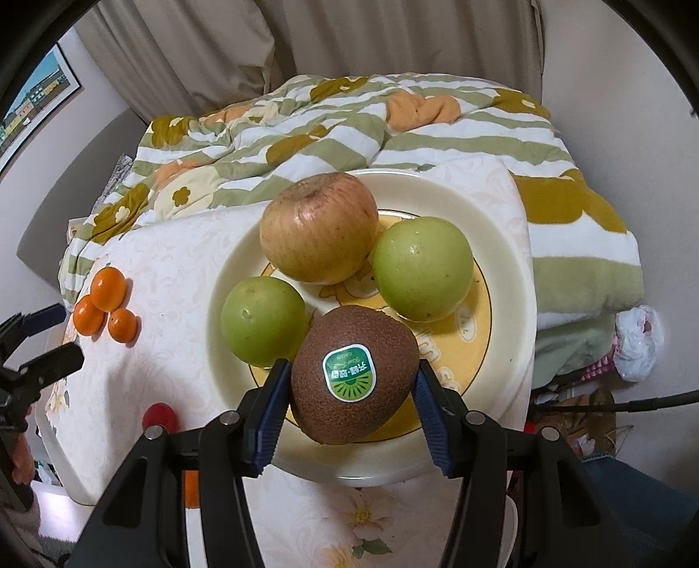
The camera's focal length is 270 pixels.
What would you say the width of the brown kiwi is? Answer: 46 mm.
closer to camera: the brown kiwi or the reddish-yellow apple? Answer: The brown kiwi.
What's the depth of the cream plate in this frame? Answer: 146 mm.
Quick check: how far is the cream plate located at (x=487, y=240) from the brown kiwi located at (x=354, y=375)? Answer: 116 mm.
